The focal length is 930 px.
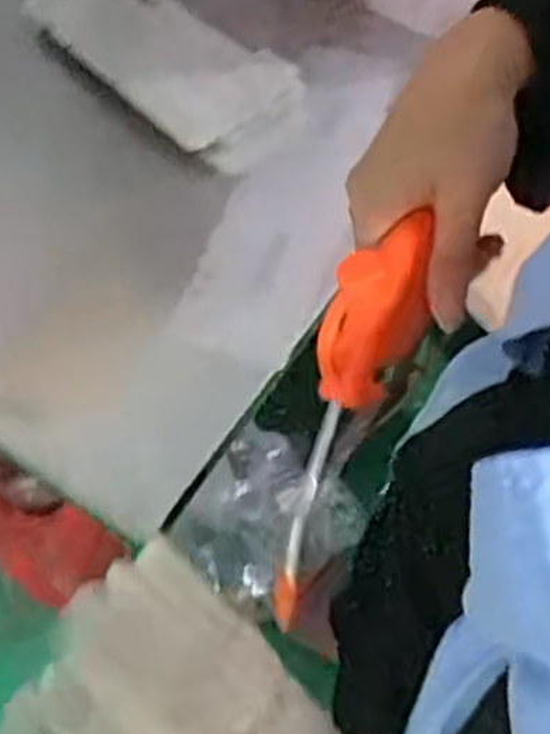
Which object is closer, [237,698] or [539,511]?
[539,511]

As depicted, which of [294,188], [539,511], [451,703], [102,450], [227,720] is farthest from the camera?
[294,188]

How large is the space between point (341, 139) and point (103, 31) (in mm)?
284

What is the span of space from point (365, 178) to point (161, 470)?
446mm

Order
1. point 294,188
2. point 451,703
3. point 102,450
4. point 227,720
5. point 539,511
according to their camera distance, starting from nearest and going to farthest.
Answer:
point 539,511 → point 451,703 → point 227,720 → point 102,450 → point 294,188

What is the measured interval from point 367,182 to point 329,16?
73.5 cm

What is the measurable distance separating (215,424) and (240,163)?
0.26 metres

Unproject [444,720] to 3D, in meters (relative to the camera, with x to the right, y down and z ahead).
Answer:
(0.069, 0.144, 0.403)

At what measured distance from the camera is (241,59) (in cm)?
90.9

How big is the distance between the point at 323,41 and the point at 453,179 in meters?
0.71

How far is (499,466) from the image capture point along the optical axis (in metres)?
0.26

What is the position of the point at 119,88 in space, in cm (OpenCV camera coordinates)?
(-15.8, -28.2, 91.2)

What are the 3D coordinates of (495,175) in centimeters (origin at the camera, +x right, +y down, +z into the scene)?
(9.3, -8.1, 39.1)

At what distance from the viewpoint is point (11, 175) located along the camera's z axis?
39.88 inches

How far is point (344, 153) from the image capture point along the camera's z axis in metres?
0.93

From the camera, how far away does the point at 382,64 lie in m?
0.99

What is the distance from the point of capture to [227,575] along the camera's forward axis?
1.21 m

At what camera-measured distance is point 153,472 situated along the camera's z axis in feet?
2.63

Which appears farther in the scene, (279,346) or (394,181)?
(279,346)

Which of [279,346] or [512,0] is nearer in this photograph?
[512,0]

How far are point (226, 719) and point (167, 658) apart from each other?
1.52 inches

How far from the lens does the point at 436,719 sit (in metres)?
0.41

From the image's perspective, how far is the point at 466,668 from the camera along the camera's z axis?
38.7 cm
